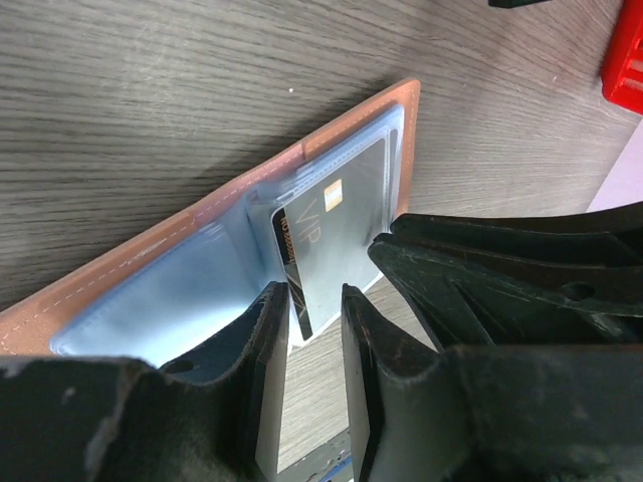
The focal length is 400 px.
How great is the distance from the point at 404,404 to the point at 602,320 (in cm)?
10.4

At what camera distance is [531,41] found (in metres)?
0.213

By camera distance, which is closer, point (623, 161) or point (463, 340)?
point (463, 340)

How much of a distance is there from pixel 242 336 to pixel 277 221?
0.046 m

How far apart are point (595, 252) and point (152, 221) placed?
15.4 cm

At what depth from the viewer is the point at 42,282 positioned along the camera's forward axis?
4.03 inches

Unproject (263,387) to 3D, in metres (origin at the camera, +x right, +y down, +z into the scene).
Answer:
(-0.012, 0.030, 0.081)

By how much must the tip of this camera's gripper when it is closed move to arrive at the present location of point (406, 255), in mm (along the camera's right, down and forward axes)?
(37, -13, 10)

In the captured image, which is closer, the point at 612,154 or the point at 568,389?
the point at 568,389

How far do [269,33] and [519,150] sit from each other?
0.751 feet

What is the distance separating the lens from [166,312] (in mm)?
120

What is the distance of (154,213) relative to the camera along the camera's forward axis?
0.374 feet

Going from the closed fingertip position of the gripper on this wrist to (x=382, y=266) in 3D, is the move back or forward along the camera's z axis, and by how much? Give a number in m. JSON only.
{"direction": "forward", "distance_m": 0.025}

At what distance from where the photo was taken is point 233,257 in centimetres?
13.0

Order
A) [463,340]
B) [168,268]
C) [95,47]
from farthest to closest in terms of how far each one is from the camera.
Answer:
[463,340] → [168,268] → [95,47]

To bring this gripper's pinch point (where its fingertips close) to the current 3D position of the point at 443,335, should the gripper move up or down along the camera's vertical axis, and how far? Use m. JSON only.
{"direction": "down", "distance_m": 0.021}

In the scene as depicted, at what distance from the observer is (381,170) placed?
159 millimetres

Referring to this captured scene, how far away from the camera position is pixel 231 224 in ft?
0.407

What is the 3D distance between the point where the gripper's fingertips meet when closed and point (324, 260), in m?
0.015

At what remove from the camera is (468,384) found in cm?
3.4

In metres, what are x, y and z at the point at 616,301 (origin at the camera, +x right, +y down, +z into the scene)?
(0.084, 0.017, 0.112)

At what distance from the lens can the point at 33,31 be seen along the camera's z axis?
0.254ft

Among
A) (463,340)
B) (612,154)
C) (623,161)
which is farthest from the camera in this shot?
(623,161)

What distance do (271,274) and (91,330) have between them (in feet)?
0.198

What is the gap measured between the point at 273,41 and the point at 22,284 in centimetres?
9.4

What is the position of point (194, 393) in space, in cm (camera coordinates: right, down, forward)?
(-1.5, 1.7, 4.5)

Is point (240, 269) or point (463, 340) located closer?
point (240, 269)
